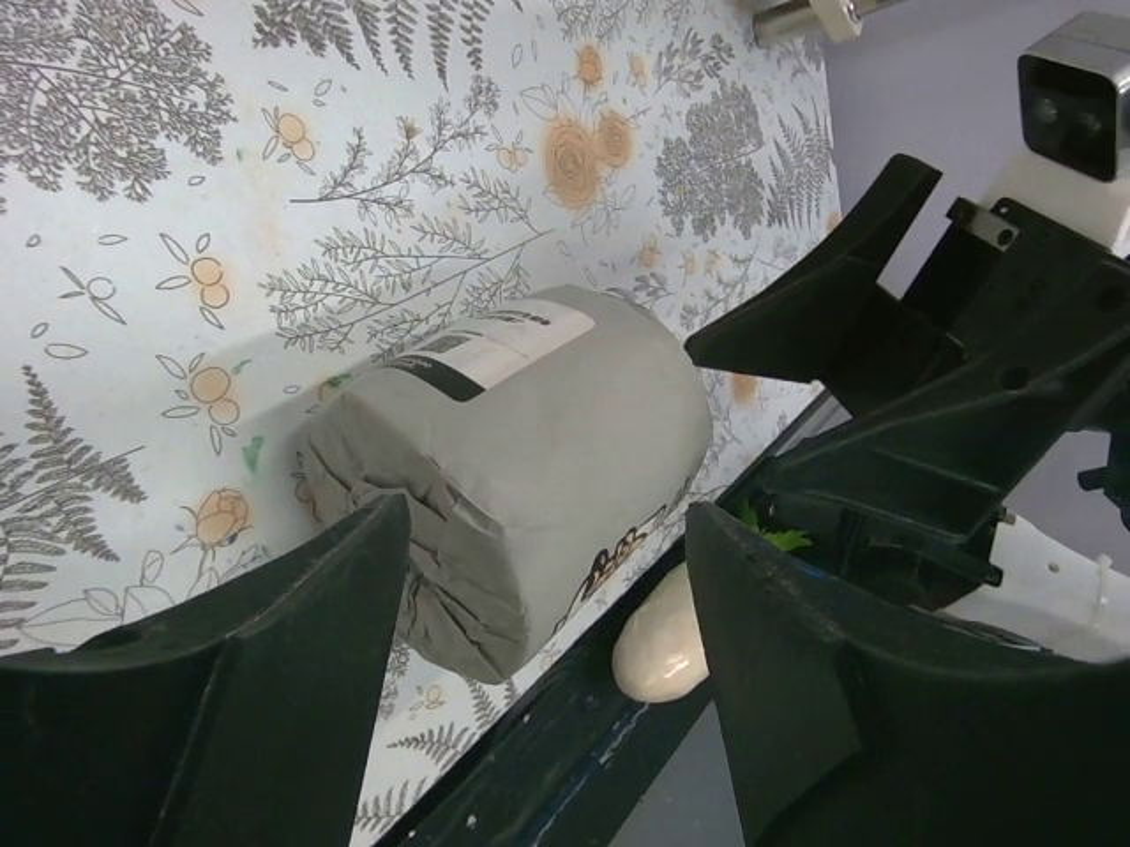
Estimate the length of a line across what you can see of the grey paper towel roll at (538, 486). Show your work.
Real size ≈ 9.6 cm
Edge pixels: (406, 354), (618, 566)
Size in the image = √((618 − 406)² + (566 − 354)²) = 300 px
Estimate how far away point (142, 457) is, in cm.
21.1
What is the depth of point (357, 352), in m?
0.266
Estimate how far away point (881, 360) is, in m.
0.287
